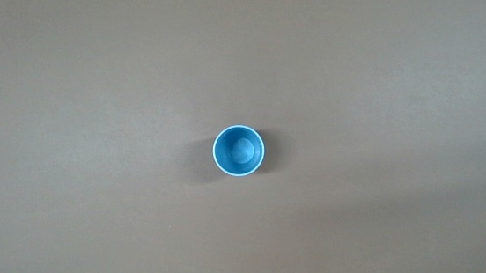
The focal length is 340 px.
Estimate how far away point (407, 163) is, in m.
0.625
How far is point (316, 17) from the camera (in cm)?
60.0
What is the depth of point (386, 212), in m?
0.633
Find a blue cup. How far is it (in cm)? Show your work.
Location: (239, 149)
Edge pixels: (220, 168), (256, 132)
Apparent size = √((256 − 220)² + (168 − 132)²) = 51 px
Actual size ≈ 8.4 cm
Depth = focal length × actual size ÷ apparent size = 340 × 8.4 ÷ 51 = 56.0 cm
